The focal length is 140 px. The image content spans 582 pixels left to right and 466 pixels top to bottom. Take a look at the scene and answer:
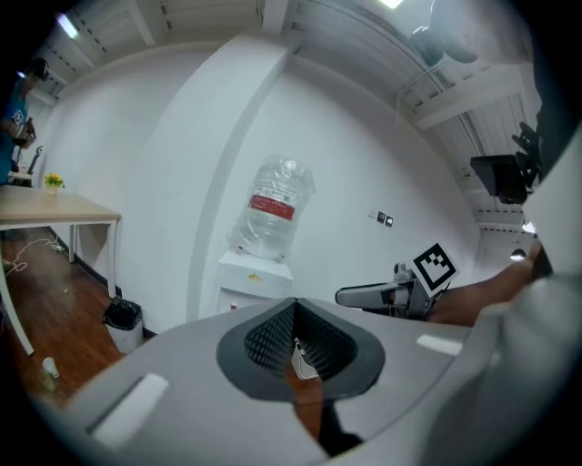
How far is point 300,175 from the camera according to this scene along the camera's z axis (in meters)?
0.552

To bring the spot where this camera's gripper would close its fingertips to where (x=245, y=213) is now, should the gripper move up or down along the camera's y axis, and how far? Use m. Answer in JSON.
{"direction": "up", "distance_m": 0.132}

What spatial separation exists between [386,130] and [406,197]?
0.802 m

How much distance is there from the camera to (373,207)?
3.795 ft

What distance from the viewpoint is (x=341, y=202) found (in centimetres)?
106.8

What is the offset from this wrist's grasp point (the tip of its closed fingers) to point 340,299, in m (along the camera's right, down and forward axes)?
(0.067, 0.054, 0.086)

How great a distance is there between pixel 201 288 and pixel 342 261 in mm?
1104

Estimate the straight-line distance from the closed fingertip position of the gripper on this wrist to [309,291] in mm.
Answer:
1030

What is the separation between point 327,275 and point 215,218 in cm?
93.5

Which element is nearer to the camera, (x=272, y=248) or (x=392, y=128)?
(x=272, y=248)

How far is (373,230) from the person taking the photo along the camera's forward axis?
116.8 cm

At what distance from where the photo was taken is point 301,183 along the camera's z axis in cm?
55.9

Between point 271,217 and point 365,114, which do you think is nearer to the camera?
point 271,217

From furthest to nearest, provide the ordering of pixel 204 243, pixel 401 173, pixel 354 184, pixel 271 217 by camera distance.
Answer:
pixel 401 173 > pixel 354 184 > pixel 204 243 > pixel 271 217

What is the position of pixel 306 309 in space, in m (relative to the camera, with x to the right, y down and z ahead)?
(0.010, 0.055, 0.088)

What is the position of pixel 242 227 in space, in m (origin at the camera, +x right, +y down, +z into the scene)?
(-0.209, -0.015, 0.547)

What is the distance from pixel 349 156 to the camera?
42.10 inches

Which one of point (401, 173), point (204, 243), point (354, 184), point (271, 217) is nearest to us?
point (271, 217)

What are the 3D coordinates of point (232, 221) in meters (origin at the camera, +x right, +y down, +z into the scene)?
(-0.398, -0.066, 0.858)

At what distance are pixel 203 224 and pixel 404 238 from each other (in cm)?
185.4

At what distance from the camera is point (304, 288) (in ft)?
3.364

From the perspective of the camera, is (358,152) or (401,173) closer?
(358,152)

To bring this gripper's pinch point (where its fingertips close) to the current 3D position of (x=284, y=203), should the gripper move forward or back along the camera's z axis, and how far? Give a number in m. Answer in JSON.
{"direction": "forward", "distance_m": 0.433}

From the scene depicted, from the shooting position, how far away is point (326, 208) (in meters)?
1.036

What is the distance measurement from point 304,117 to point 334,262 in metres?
1.227

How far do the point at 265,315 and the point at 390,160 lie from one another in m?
1.761

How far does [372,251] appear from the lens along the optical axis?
117.8 cm
